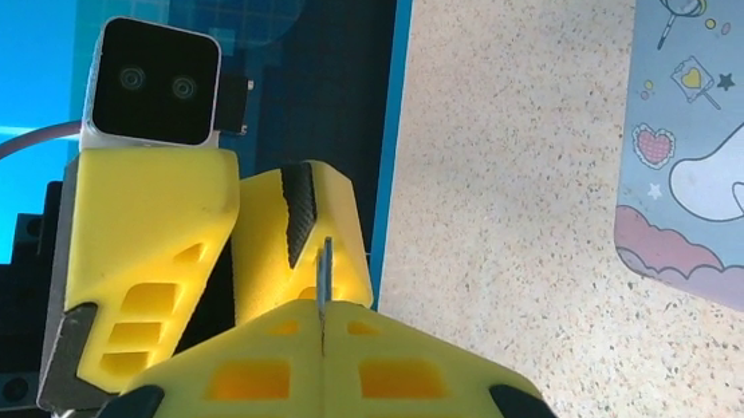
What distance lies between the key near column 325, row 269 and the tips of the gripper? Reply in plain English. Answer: Measured at the fingertips, my distance to the key near column 325, row 269 is 0.011 metres.
